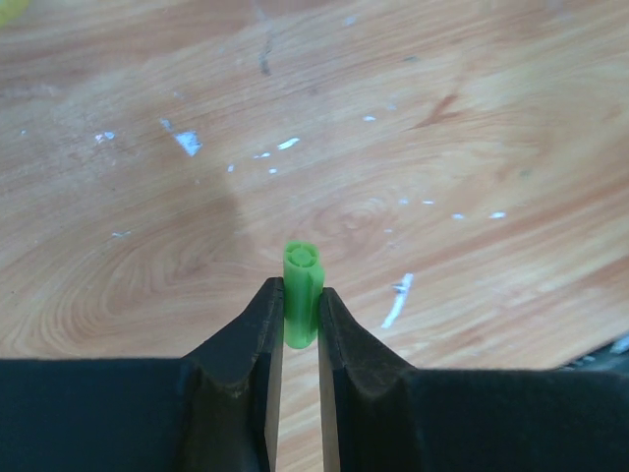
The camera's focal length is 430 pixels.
<question>Distance of the short green pen cap @ <302, 266> from the lens?</question>
<answer>5.3in</answer>
<question>Along the viewing direction, how far away is the spot at <305, 154>?</question>
<answer>7.3in</answer>
<question>The spot at <311, 436> — depth?</question>
<answer>9.8in</answer>
<question>Tell me how far it is between the spot at <17, 264> and the short green pen cap @ <302, 266>.</question>
<answer>4.6in</answer>
<question>I want to know how far the spot at <17, 264> is from the camera.</question>
<answer>6.4in</answer>
